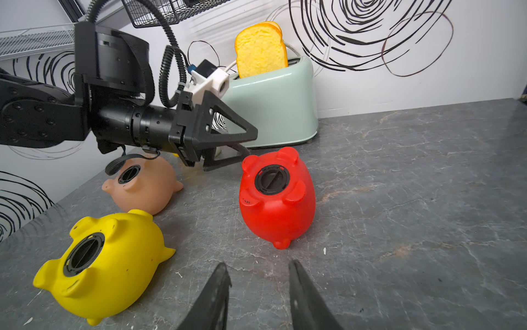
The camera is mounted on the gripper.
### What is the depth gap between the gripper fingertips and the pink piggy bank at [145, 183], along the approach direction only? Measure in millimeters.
218 millimeters

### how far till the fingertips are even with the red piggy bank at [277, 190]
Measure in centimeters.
11.5 centimeters

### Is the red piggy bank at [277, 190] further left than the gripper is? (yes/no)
no

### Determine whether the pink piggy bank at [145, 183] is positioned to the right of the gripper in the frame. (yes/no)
no

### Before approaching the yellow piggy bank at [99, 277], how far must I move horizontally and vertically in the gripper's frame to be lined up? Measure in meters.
left: 0.168 meters, down: 0.099 meters

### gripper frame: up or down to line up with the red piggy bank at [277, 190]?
down

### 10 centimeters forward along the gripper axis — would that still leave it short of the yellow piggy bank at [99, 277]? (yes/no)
no

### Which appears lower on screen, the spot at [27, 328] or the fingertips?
the spot at [27, 328]

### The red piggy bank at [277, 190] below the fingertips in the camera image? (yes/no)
no

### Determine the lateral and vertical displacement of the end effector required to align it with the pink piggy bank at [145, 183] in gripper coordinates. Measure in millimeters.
left: 204 millimeters, down: 89 millimeters

